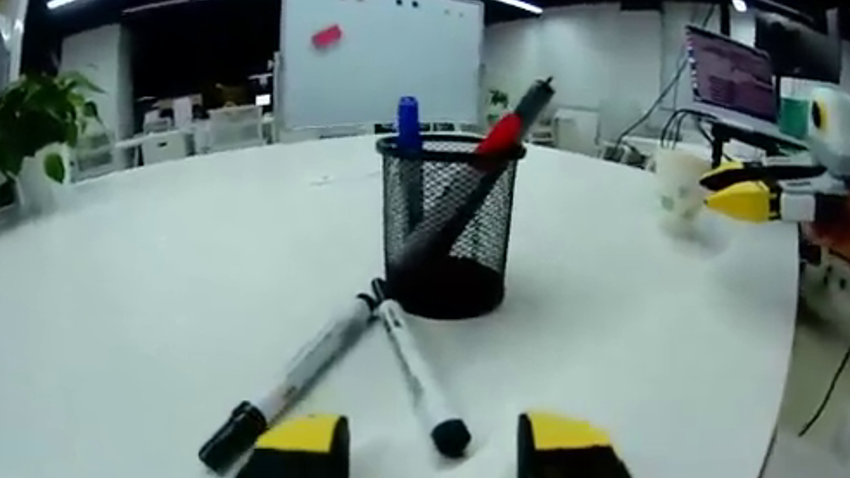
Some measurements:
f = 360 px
**In the real world, how wide is the pen holder? Roughly is fine.**
Something like 3 inches.

**Guess how far the pen holder is from the lens. Roughly is fine.**
Its depth is about 7 inches.

